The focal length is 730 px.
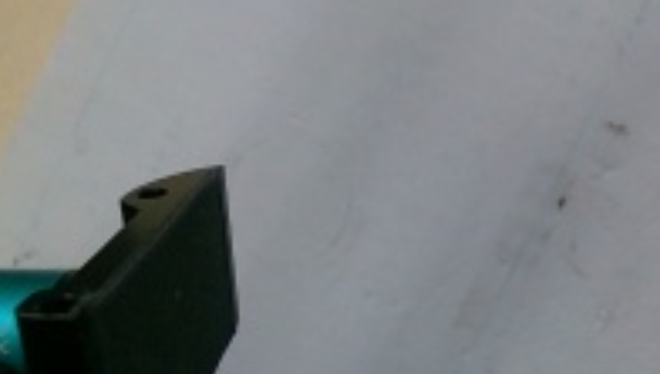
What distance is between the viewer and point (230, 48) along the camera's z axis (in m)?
0.291

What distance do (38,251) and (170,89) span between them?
85mm

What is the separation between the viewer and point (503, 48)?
0.845ft

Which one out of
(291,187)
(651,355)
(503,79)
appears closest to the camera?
(651,355)

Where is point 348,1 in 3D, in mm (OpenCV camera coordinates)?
(8, -69, 277)

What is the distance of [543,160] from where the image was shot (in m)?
0.250

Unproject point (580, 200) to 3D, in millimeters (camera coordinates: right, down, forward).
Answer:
(87, 5, 245)

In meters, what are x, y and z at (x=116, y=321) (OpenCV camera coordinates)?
(-0.022, 0.014, 0.078)

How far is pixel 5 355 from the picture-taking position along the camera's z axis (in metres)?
0.081

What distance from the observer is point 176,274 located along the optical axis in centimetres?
9.4

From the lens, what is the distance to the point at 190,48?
0.296m

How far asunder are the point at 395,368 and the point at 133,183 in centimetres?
12.6

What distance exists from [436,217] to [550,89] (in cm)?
6.1

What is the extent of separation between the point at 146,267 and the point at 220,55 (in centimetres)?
21.6

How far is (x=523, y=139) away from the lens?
0.830ft

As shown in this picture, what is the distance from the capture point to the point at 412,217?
0.264m

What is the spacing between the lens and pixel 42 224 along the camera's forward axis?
31.2 centimetres

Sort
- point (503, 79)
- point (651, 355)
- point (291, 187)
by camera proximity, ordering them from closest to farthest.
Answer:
point (651, 355), point (503, 79), point (291, 187)

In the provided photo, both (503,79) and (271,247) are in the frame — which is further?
(271,247)

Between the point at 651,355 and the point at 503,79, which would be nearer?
the point at 651,355

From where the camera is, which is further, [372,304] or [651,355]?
[372,304]

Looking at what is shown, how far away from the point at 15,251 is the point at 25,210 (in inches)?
0.66

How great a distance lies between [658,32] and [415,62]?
3.39 inches
